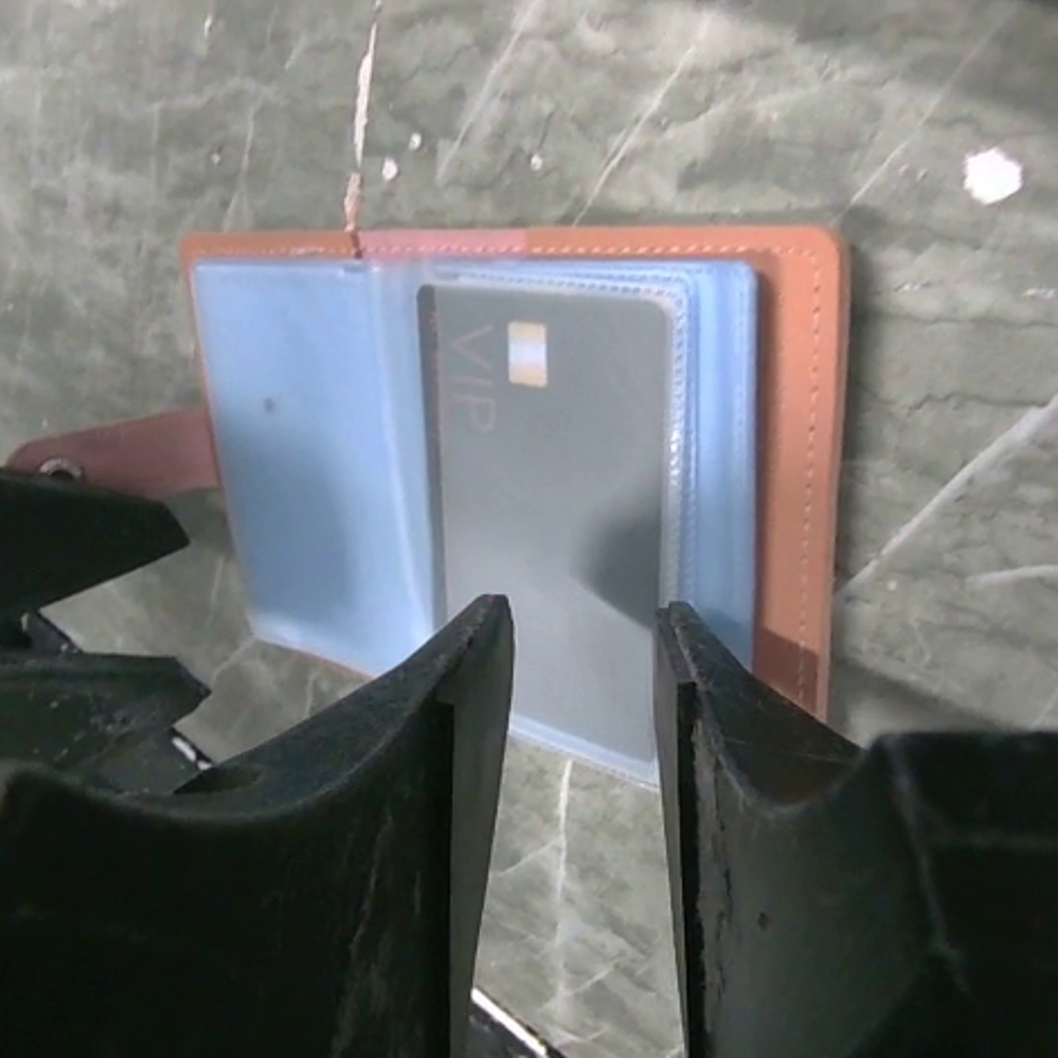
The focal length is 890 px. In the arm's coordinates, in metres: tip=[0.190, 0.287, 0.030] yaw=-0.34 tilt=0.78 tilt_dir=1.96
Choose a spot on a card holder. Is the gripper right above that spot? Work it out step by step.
Card holder: at (798, 428)
Spot straight below the gripper: (633, 588)
Gap right in the picture ~ 0.027 m
Gap up in the picture ~ 0.032 m
Picture right, in the arm's axes = (cos(yaw), sin(yaw)) = (cos(-0.34), sin(-0.34)) = (0.943, -0.333)
Picture up, in the arm's axes = (-sin(yaw), cos(yaw)) = (0.333, 0.943)
Move = gap right * picture right + gap up * picture up = 0.027 * (0.943, -0.333) + 0.032 * (0.333, 0.943) = (0.036, 0.021) m
Goal = tip + move = (0.190, 0.287) + (0.036, 0.021) = (0.226, 0.308) m
Length of the move = sqrt(0.036**2 + 0.021**2) = 0.042 m
Lined up (within 0.02 m)? 0.042 >= 0.02, so no
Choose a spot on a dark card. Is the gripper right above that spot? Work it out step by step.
Dark card: at (543, 462)
Spot straight below the gripper: (633, 588)
Gap right in the picture ~ -0.019 m
Gap up in the picture ~ 0.021 m
Picture right, in the arm's axes = (cos(yaw), sin(yaw)) = (cos(-0.34), sin(-0.34)) = (0.943, -0.333)
Picture up, in the arm's axes = (-sin(yaw), cos(yaw)) = (0.333, 0.943)
Move = gap right * picture right + gap up * picture up = -0.019 * (0.943, -0.333) + 0.021 * (0.333, 0.943) = (-0.011, 0.026) m
Goal = tip + move = (0.190, 0.287) + (-0.011, 0.026) = (0.179, 0.313) m
Length of the move = sqrt((-0.011)**2 + 0.026**2) = 0.028 m
Lined up (within 0.02 m)? 0.028 >= 0.02, so no
